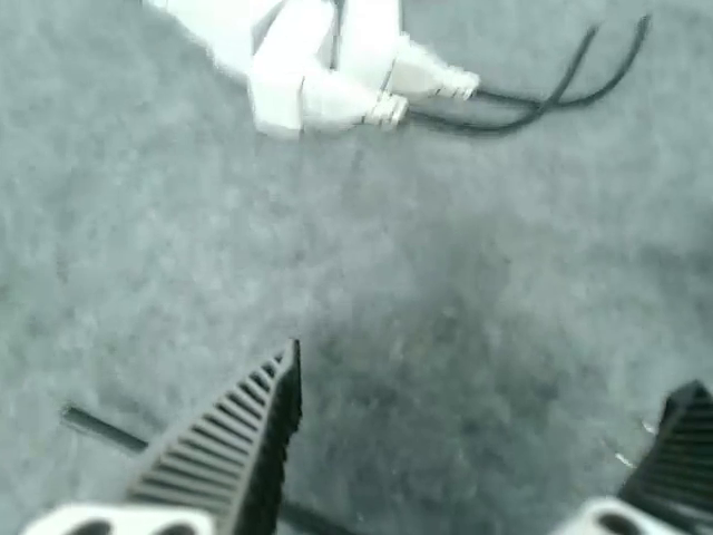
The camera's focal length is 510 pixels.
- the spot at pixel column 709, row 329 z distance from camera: 16.0 centimeters
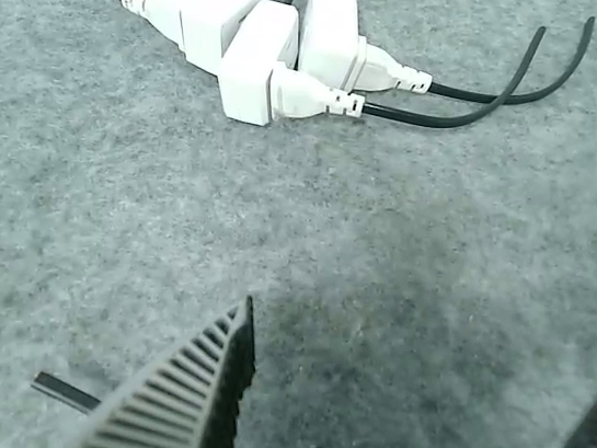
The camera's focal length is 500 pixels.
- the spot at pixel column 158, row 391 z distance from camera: 9.3 centimeters
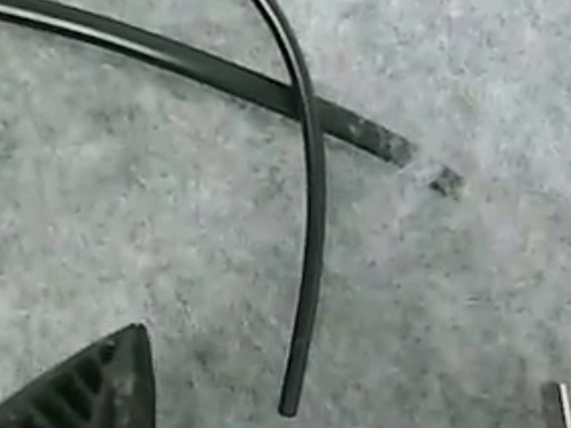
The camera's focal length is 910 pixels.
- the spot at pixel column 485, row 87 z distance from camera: 19.7 centimeters
